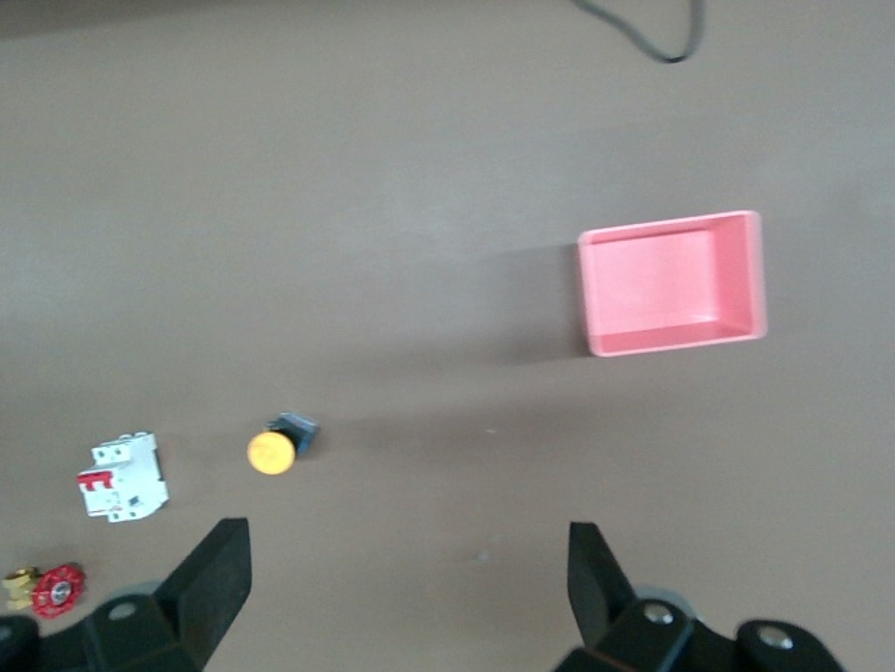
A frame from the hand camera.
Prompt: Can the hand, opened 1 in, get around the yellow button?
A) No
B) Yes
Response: A)

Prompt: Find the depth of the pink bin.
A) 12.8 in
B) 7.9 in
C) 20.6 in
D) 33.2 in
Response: C)

